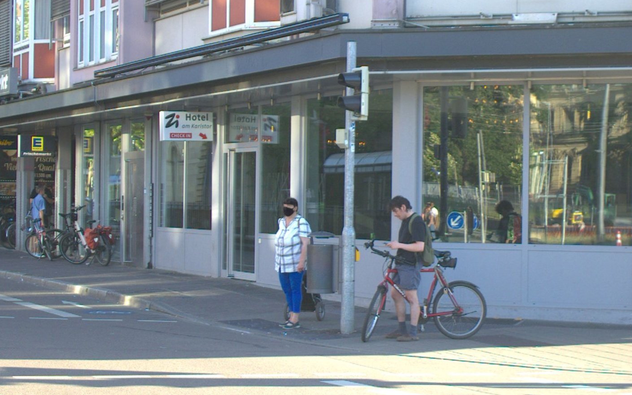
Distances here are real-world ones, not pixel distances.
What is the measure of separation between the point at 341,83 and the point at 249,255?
4884mm

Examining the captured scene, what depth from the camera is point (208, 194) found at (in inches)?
1180

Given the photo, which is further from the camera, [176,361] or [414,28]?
[414,28]

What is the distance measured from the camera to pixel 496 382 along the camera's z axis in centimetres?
1381

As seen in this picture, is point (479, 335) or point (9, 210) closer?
point (479, 335)

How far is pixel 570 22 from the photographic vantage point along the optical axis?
19127mm

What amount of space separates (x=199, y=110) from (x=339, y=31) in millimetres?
4486

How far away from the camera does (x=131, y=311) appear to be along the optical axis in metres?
20.8

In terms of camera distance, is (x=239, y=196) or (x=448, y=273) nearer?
(x=448, y=273)

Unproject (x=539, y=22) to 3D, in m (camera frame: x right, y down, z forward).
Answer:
(2.77, -2.16, 19.20)

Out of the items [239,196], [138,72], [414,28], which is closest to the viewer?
[414,28]

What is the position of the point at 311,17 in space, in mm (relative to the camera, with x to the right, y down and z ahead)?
(-72, -2574, 22208)

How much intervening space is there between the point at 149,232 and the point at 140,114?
2.38 m

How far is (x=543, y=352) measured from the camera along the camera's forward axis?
16.5 metres

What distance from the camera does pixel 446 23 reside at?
1985 centimetres

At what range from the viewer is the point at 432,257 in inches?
691

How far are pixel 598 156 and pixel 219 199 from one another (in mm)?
7313

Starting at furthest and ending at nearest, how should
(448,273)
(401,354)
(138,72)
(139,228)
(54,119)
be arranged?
1. (54,119)
2. (139,228)
3. (138,72)
4. (448,273)
5. (401,354)

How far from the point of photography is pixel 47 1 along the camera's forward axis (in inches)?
1430

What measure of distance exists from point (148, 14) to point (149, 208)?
3.96 m

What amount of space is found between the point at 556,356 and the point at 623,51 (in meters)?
4.44

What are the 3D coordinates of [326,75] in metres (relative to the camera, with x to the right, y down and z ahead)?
(0.15, -1.63, 20.82)

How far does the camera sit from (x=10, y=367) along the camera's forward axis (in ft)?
44.1
